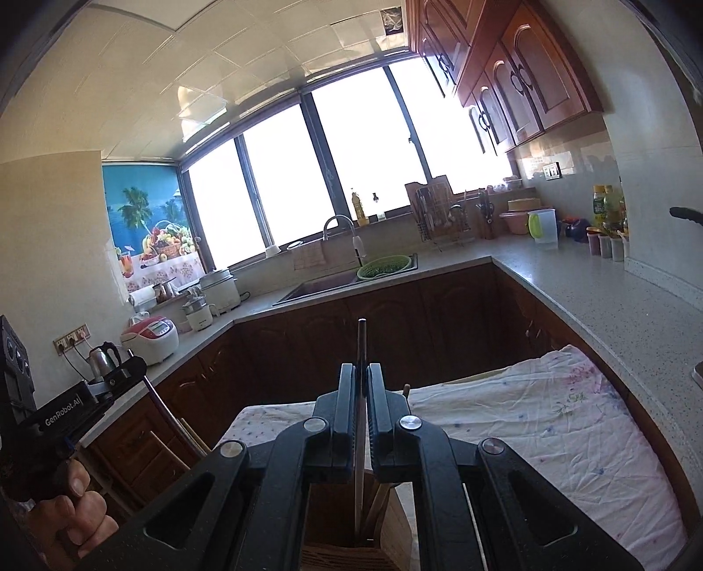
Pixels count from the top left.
What distance separates point <283, 153> from the camera? In feet, please.

6.0 ft

Find out if point <204, 234> is farther than 10 ft from the camera
Write 1 for yes and 0 for no.

0

Can you see whether point <164, 259> or point <129, 370> is farther from the camera?

point <164, 259>

In this picture, how far from the camera is point <348, 120>? In feet, please.

5.5 ft

